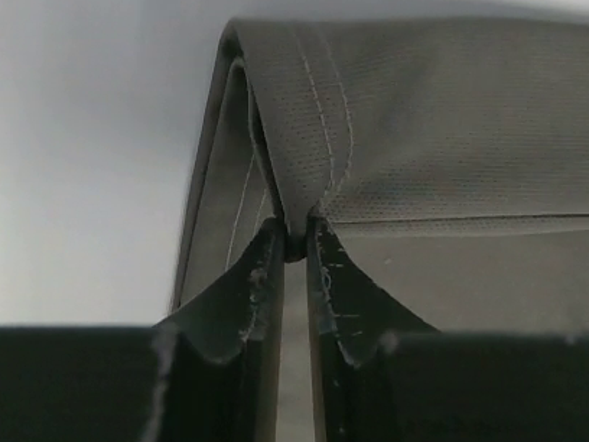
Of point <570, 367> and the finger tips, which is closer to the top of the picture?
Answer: the finger tips
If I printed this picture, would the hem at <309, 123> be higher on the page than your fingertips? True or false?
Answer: true
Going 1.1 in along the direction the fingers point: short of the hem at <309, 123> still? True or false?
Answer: false
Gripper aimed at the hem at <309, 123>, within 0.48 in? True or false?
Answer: false
